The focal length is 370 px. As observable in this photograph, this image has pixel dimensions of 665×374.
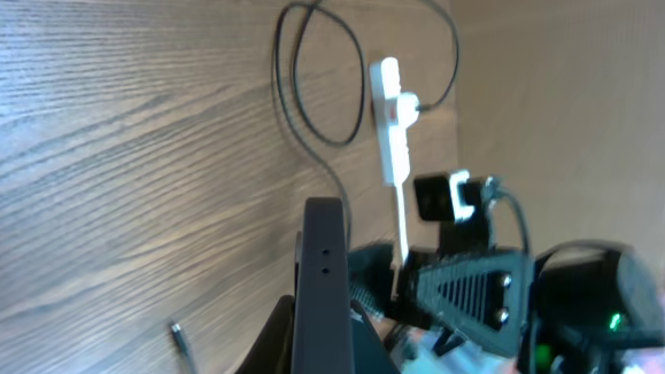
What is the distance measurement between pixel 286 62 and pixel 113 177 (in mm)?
239

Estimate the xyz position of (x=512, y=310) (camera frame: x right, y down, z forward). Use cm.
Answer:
(11.1, 7.6, 23.1)

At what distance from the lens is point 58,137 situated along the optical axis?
26.0cm

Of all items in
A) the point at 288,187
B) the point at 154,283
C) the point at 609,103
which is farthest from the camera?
the point at 609,103

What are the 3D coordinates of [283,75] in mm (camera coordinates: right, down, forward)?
(-59, -133, 440)

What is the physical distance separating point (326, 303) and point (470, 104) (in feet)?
3.059

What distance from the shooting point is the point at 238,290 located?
0.404 metres

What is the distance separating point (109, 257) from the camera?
29.4 cm

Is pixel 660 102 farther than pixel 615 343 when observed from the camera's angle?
Yes

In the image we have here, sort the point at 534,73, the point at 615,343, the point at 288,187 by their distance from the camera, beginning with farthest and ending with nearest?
the point at 534,73 > the point at 288,187 > the point at 615,343

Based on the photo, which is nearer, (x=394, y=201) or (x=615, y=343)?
(x=615, y=343)

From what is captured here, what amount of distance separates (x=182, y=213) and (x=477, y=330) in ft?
0.864

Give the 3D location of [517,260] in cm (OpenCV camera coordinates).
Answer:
(11.7, 4.7, 23.8)

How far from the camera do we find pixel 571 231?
0.860 metres

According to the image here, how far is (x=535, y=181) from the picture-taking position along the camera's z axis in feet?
2.868

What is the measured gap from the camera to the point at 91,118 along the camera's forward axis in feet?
0.909

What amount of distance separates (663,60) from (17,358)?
0.992m

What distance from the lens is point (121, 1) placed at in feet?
0.947

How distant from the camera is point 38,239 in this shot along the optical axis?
255 millimetres

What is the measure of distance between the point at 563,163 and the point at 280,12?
71.4 cm

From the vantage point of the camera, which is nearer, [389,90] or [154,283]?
[154,283]

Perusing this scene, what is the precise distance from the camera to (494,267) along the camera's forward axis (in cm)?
23.3

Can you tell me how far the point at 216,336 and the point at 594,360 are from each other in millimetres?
341
